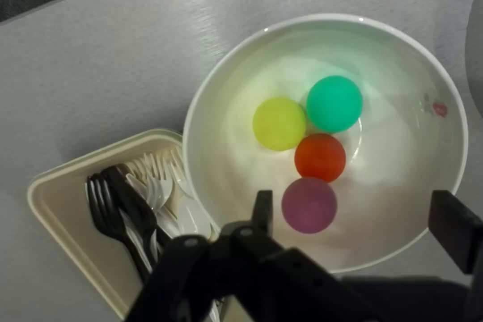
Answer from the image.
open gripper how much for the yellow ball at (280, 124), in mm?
40
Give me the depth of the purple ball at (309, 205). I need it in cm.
22.2
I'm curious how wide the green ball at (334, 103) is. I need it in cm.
4.0
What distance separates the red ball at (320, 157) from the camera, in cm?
24.2
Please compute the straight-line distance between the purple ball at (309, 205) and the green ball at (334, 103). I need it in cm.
7.3
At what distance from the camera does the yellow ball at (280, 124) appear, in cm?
24.0
